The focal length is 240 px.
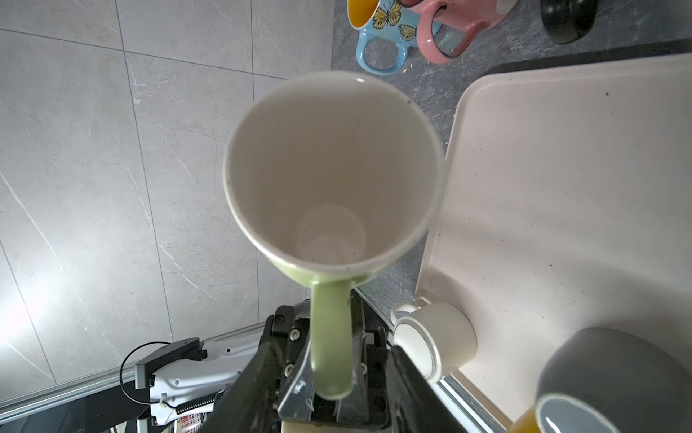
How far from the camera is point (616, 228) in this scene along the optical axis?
0.214 metres

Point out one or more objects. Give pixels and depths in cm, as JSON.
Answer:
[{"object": "handle", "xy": [332, 338], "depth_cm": 7.9}]

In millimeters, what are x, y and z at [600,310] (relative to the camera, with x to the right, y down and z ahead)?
(254, 82, 227)

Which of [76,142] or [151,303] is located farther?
[151,303]

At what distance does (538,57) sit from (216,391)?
0.535 m

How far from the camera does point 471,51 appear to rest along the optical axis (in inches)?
12.20

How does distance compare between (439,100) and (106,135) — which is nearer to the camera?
(439,100)

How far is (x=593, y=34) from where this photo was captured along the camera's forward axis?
218 millimetres

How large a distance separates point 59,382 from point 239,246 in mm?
521

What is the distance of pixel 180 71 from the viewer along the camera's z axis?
1.765ft

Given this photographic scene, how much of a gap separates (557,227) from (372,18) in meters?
0.304

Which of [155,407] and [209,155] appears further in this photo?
[209,155]

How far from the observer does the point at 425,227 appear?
0.239ft

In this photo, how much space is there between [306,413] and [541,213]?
11.35 inches

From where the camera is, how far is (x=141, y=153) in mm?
549

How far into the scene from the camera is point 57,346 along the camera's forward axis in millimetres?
583

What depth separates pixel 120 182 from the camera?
547mm

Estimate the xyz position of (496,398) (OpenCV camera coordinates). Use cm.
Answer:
(22.0, 22.4, 31.9)
